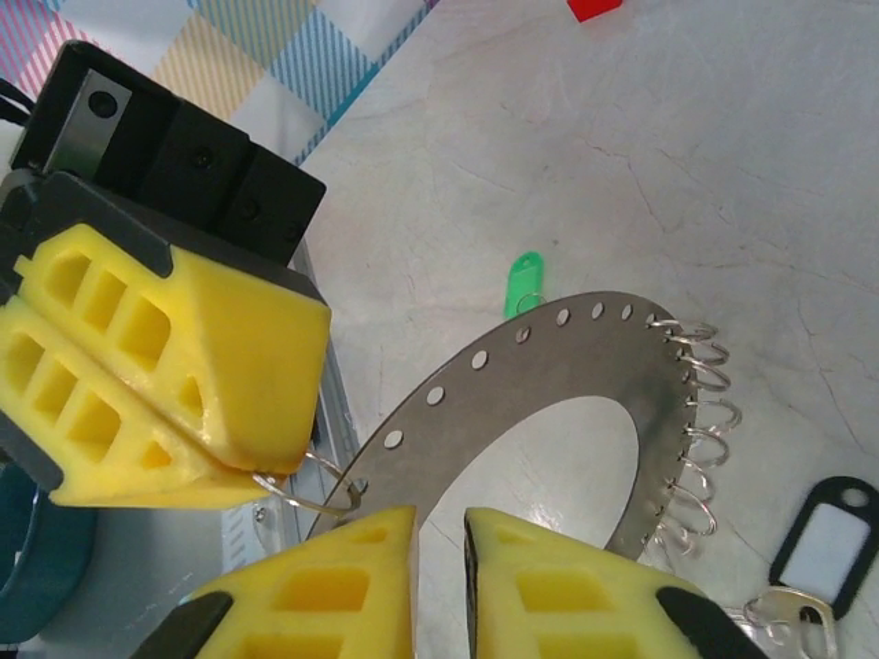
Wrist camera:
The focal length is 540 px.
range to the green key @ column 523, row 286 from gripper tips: 224 millimeters
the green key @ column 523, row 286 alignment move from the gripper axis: 48 millimeters right / 38 millimeters down
